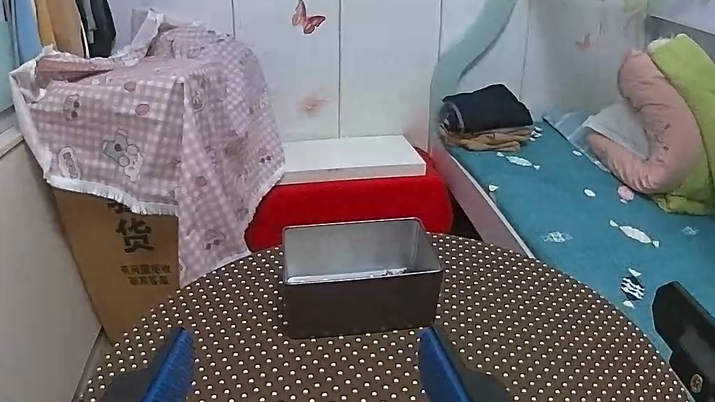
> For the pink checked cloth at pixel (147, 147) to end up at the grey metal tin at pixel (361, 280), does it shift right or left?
right
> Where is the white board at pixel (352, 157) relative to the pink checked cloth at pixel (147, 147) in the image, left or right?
right
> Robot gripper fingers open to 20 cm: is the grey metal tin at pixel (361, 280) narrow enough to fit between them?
yes
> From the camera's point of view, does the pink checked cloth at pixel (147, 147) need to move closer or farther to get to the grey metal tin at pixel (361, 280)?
closer
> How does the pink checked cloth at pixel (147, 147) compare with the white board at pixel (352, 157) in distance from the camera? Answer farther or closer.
closer
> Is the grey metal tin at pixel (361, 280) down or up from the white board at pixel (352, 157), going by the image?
down
